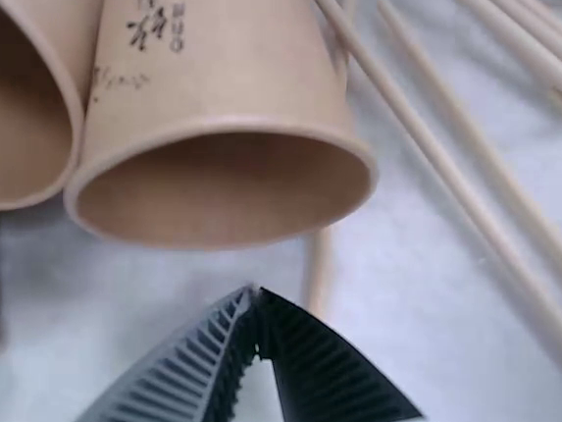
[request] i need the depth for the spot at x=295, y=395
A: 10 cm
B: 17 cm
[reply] A: 10 cm
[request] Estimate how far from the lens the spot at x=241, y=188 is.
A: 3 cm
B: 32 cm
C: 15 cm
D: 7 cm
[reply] C: 15 cm
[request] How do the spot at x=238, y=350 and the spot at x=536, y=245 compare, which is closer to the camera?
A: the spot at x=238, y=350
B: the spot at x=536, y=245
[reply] A: the spot at x=238, y=350
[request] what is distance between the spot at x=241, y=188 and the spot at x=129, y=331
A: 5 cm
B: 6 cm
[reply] B: 6 cm
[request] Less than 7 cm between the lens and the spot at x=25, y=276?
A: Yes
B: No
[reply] B: No
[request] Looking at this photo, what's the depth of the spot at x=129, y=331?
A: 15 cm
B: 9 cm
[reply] A: 15 cm
